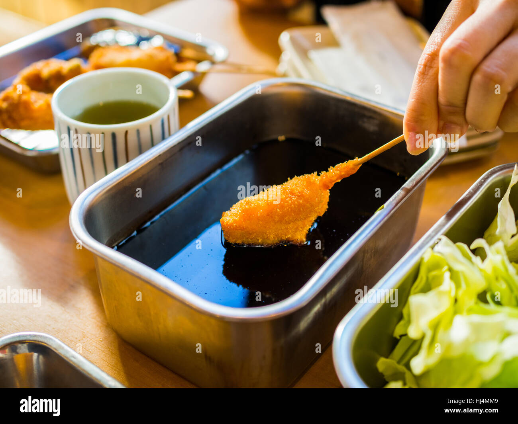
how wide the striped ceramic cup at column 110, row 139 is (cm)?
7.3cm.
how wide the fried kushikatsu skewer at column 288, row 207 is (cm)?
3.3cm.
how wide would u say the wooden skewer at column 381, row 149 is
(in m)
0.003m.
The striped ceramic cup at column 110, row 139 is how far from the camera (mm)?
400mm.
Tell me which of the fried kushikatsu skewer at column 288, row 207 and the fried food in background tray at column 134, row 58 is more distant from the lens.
The fried food in background tray.
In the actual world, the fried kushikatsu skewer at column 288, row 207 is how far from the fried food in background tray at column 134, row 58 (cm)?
19.5cm.
